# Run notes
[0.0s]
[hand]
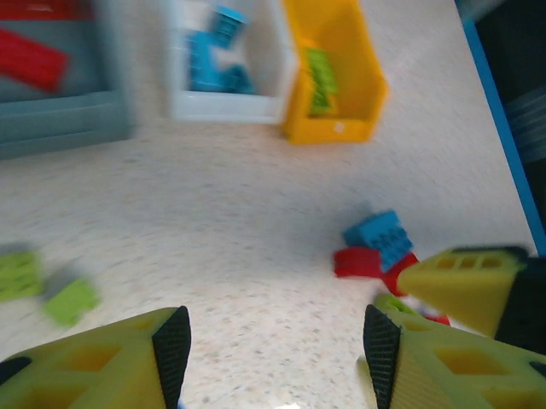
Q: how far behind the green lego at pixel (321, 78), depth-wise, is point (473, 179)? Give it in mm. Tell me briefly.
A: 125mm.
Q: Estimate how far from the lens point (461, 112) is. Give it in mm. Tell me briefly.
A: About 592mm from the camera.
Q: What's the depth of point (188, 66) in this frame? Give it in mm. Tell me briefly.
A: 336mm, roughly.
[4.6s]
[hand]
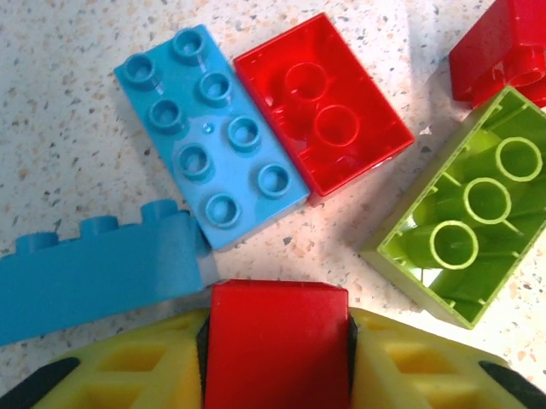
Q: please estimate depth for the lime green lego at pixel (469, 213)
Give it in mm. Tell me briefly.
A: About 90mm from the camera.
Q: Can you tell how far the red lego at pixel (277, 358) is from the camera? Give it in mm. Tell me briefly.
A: About 73mm from the camera.
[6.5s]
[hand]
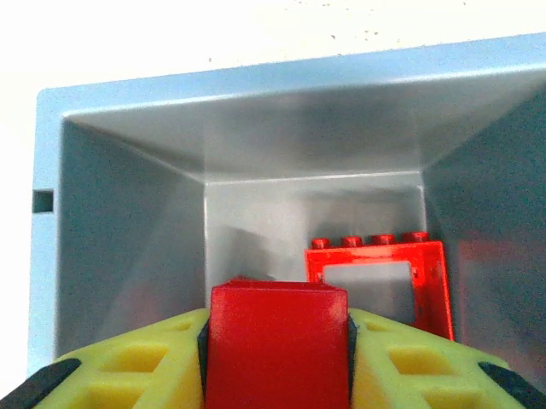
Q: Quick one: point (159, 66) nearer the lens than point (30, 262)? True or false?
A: False
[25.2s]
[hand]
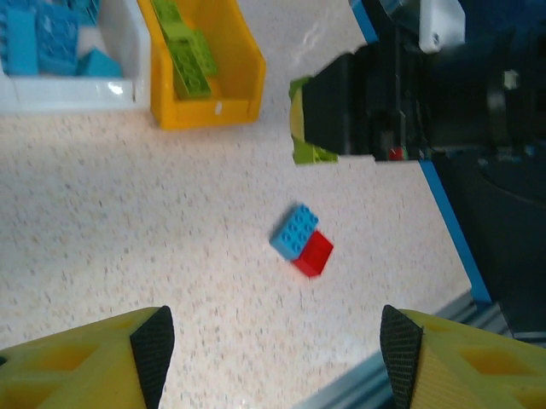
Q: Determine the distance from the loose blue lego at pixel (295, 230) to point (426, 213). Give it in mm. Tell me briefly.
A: I get 322mm.
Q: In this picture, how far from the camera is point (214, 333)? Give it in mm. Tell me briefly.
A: Approximately 309mm.
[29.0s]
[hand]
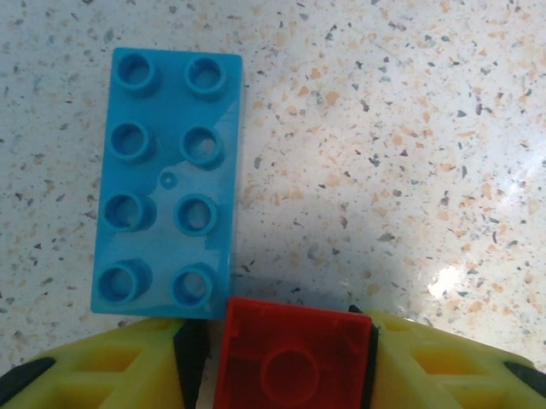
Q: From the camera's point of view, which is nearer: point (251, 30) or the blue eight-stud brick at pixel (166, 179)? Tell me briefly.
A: The blue eight-stud brick at pixel (166, 179) is closest.
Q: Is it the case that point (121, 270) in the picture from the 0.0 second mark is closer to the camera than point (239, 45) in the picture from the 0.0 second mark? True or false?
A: True
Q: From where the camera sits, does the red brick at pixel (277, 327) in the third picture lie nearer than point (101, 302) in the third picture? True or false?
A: True
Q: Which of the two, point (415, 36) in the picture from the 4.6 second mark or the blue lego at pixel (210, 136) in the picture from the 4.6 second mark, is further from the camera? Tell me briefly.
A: Point (415, 36) in the picture from the 4.6 second mark, I'd say.
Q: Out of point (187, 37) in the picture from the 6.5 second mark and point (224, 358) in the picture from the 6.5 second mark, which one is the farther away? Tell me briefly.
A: The farther one is point (187, 37) in the picture from the 6.5 second mark.
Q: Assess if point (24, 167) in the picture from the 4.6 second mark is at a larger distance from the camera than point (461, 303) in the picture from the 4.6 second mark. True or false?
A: True
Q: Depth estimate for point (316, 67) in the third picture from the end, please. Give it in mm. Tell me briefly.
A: About 86mm.
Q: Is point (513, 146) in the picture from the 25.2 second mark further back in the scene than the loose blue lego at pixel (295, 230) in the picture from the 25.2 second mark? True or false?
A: False
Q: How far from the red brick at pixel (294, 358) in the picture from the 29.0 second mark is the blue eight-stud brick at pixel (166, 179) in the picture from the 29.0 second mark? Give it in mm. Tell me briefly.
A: Close to 50mm.
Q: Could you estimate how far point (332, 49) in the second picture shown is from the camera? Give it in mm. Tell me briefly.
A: 98mm, roughly.
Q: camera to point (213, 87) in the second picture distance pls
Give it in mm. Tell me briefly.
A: The depth is 98mm.
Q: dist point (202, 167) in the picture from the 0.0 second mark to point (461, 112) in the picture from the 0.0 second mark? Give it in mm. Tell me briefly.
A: roughly 501mm
